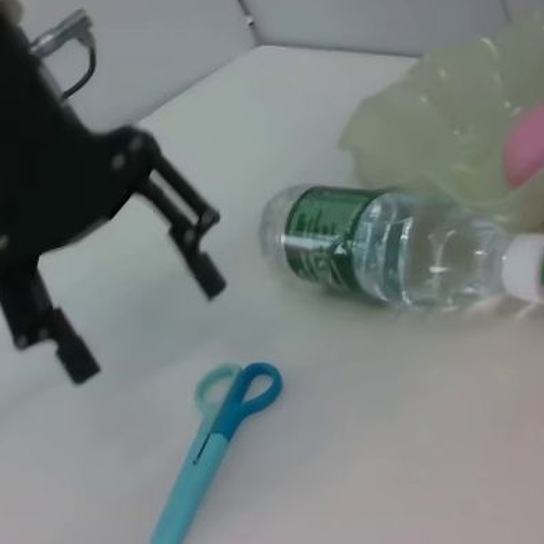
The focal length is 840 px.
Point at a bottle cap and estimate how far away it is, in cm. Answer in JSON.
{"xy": [534, 262], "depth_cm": 39.0}
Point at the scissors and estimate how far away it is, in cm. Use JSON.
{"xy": [223, 418], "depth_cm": 45.2}
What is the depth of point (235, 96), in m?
0.89
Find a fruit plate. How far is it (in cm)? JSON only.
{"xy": [429, 134], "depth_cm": 57.6}
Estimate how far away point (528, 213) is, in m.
0.45
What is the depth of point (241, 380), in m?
0.48
